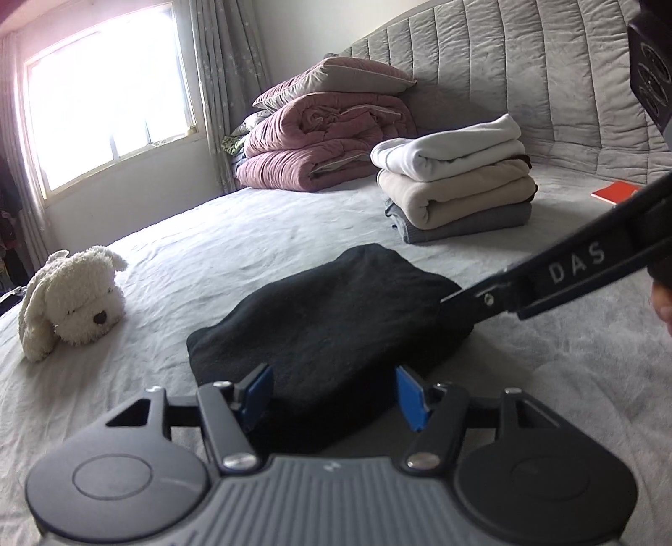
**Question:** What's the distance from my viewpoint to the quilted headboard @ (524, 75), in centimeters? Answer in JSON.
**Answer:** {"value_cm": 58.4}

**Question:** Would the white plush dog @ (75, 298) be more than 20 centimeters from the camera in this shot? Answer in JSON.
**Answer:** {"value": true}

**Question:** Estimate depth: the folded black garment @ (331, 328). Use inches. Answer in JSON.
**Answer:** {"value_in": 7.7}

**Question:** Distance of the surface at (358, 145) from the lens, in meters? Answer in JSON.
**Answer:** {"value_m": 0.922}

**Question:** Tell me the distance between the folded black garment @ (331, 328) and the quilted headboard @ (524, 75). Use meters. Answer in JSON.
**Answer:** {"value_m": 0.917}

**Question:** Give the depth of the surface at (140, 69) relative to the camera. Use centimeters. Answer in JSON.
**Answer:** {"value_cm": 167.9}

